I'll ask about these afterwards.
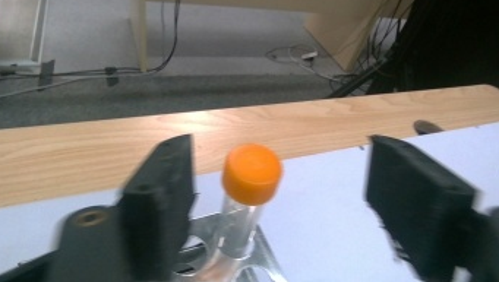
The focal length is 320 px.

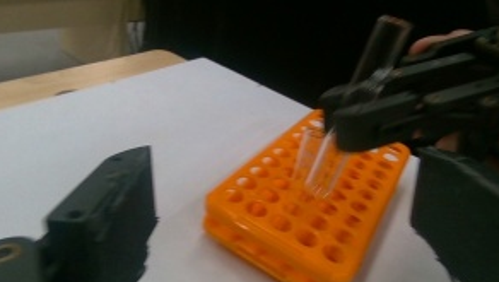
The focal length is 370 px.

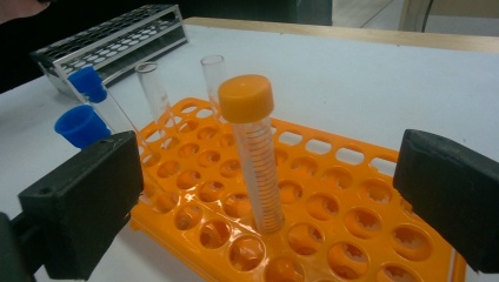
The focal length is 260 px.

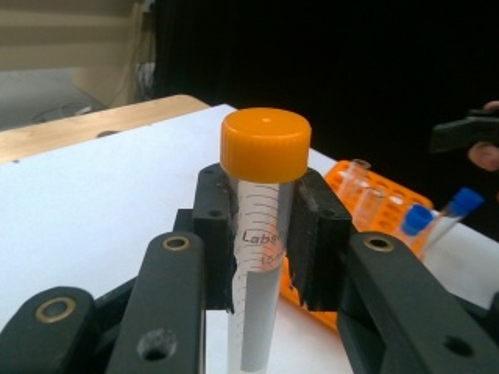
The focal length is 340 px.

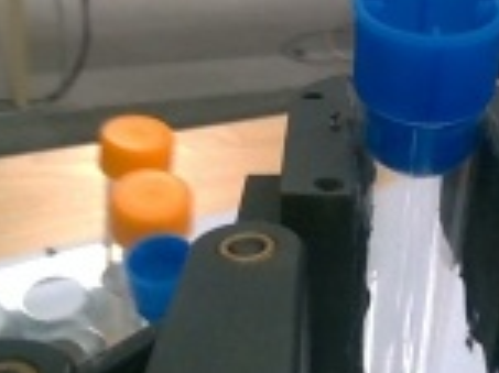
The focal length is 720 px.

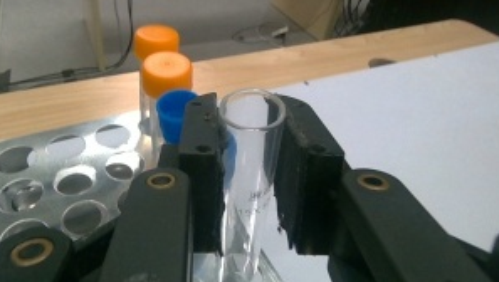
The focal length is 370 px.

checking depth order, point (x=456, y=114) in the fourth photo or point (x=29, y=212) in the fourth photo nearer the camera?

Point (x=29, y=212) in the fourth photo, by the look of it.

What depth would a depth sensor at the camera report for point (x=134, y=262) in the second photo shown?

About 7.8 cm.

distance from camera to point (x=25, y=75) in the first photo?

134.9 cm.

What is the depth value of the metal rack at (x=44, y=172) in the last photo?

Its depth is about 16.1 cm.

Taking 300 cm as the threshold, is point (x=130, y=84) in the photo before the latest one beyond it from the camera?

No.

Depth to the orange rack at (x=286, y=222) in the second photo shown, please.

Looks like 28.7 cm.

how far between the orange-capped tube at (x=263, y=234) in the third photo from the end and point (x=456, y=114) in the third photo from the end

Straight line: 105.0 cm.

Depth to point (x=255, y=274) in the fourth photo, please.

9.6 cm or so.

